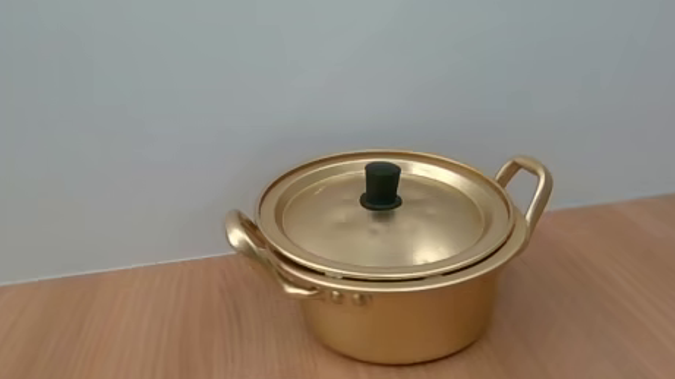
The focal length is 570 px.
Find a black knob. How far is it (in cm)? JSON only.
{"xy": [382, 174], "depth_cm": 35.3}
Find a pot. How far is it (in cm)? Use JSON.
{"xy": [393, 243], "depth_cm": 33.5}
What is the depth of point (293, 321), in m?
0.403
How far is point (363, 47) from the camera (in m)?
0.433
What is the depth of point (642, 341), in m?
0.350
